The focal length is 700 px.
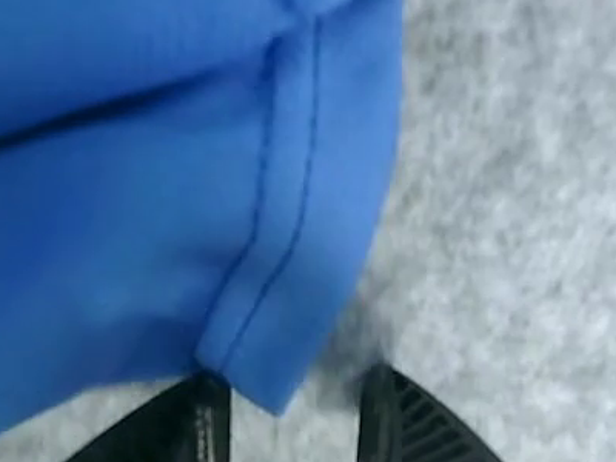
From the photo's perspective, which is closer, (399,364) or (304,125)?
(304,125)

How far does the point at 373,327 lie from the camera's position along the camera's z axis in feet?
0.381

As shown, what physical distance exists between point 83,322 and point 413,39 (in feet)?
0.213

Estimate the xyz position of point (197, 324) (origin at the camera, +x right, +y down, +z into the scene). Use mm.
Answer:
(-18, 15, 112)

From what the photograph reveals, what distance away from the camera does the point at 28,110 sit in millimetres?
95

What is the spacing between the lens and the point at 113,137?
0.098 m

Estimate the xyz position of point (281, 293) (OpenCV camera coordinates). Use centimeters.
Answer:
(-0.4, 1.0, 10.6)

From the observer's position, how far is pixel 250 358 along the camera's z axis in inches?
4.32

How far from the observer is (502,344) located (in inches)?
4.63

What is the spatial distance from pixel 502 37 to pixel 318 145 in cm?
3.0

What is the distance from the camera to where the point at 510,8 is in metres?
0.099

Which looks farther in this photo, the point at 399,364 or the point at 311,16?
the point at 399,364

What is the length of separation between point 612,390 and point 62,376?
0.093 m

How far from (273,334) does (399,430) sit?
2.4 centimetres

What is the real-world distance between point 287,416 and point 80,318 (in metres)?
0.040

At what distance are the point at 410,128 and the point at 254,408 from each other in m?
0.055

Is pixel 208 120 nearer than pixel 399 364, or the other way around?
pixel 208 120

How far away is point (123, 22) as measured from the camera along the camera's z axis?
0.090 m

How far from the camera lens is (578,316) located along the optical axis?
0.116 meters

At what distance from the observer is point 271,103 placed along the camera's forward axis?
97 mm

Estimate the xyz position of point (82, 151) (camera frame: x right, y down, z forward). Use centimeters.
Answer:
(-3.2, -1.1, 9.9)
